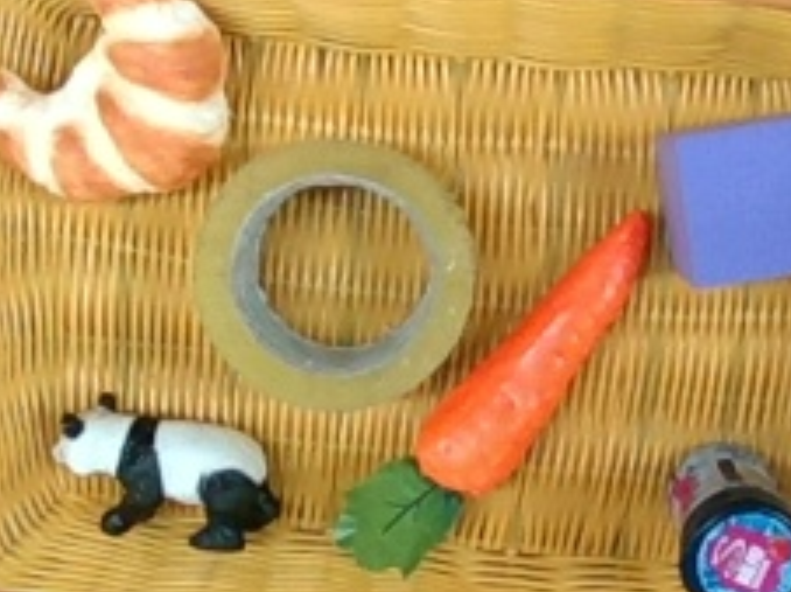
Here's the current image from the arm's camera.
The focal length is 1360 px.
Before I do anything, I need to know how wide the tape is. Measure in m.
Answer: 0.113 m
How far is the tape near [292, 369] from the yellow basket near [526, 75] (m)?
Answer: 0.159 m
